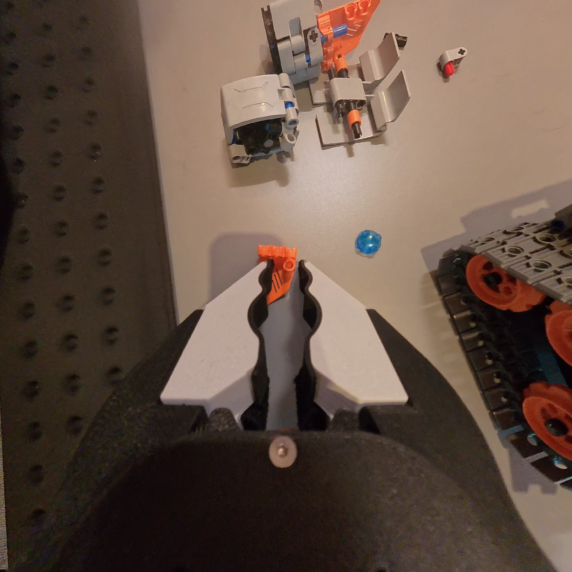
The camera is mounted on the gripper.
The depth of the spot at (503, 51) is 6.8 inches.
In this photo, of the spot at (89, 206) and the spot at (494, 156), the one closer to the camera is the spot at (89, 206).
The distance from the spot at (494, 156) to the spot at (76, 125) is 10.6 inches.
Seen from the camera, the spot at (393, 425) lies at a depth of 2.3 inches.
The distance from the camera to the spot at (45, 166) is 5.6 inches.
